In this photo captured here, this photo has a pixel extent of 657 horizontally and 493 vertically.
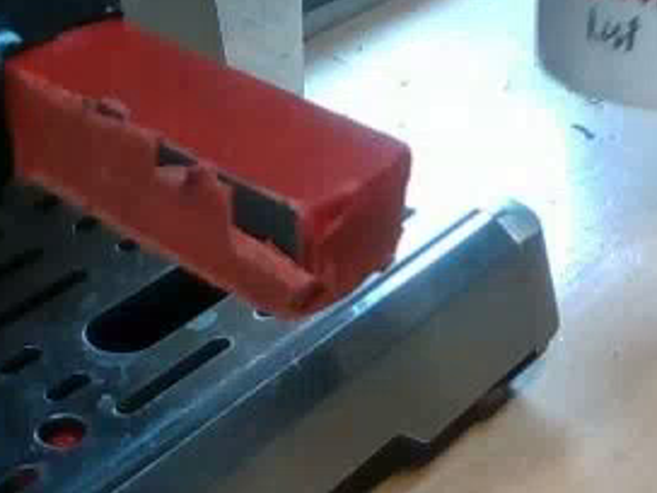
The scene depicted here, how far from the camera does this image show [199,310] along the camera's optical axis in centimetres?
39.6

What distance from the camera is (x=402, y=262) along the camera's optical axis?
1.295 ft

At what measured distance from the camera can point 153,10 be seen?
1.486 ft

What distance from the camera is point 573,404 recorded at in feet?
1.429

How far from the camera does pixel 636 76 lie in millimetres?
440

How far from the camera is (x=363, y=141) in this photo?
0.167 m

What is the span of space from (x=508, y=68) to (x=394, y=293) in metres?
0.264

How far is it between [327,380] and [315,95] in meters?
0.254

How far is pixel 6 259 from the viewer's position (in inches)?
15.76

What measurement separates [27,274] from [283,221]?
0.817ft

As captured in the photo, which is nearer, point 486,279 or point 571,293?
point 486,279

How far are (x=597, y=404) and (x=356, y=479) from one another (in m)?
0.081

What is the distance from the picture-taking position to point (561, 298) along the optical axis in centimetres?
48.3

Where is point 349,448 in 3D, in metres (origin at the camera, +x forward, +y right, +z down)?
(0.374, 0.005, 0.052)

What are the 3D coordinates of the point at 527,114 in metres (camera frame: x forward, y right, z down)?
(0.591, 0.080, -0.053)

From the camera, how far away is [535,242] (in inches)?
16.43

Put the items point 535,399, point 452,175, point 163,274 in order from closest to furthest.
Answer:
point 163,274 → point 535,399 → point 452,175

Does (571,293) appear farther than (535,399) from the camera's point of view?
Yes

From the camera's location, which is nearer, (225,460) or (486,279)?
(225,460)

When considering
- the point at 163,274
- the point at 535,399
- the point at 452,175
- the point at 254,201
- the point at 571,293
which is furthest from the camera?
the point at 452,175

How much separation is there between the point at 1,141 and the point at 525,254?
25.2 centimetres

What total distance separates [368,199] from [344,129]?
0.036ft

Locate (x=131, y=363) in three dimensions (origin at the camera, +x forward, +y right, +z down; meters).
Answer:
(0.362, -0.048, 0.029)
